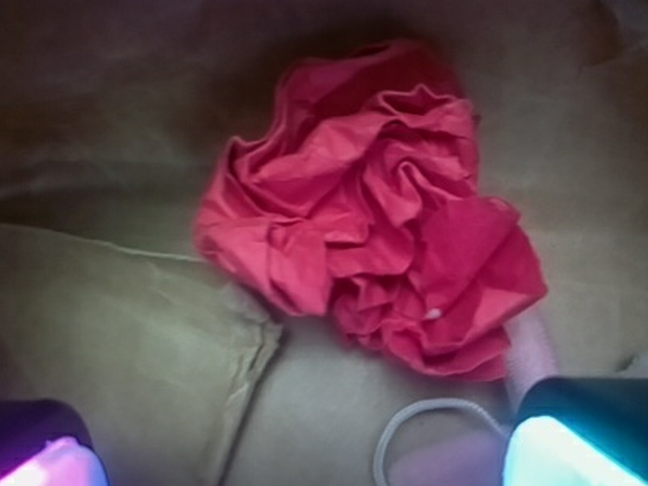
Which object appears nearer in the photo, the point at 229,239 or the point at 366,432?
the point at 229,239

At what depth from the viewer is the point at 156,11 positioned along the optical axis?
0.09m

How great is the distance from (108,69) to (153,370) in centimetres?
6.5

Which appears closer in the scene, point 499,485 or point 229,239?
point 229,239

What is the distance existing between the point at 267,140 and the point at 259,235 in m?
0.02

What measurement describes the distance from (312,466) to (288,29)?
0.09m

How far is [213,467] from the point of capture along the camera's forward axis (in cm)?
11.1

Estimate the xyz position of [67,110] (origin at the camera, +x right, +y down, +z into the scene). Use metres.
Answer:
(-0.054, -0.028, 0.107)

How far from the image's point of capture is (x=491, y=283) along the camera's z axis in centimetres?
8.6

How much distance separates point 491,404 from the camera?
10.9 centimetres

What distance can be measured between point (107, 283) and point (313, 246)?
0.06 m

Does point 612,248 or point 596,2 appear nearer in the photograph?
point 596,2

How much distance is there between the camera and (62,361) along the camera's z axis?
116 millimetres

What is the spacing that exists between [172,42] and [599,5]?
0.08m

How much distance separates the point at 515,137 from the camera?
0.12m

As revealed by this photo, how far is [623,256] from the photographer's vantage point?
4.99 inches

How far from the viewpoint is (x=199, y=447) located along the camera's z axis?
111mm

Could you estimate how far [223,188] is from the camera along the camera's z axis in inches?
3.73

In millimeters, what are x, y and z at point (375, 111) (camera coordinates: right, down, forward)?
(9, -23, 92)

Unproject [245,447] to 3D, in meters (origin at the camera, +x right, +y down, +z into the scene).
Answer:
(-0.017, 0.045, 0.112)
